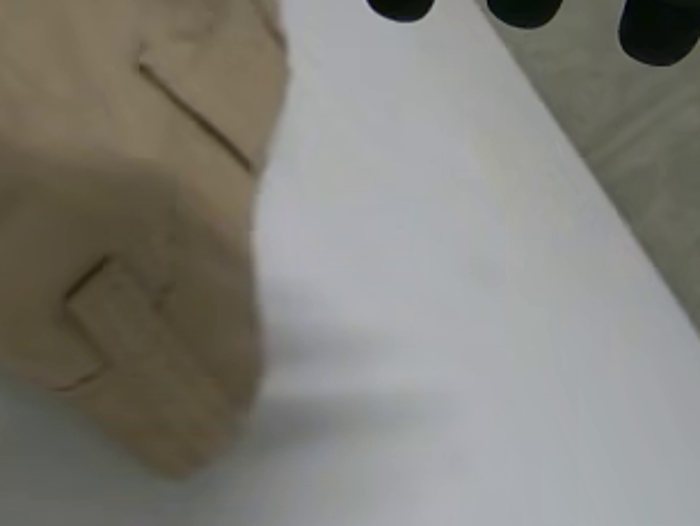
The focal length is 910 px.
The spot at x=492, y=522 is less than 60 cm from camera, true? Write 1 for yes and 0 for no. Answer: 1
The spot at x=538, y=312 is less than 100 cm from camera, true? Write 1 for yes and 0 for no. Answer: 1
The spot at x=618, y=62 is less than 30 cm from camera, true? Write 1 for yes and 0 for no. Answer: 0
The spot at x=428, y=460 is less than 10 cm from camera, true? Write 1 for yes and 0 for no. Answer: 0
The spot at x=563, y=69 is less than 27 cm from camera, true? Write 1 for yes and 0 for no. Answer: 0
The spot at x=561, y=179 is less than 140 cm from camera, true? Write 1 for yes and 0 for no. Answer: 1
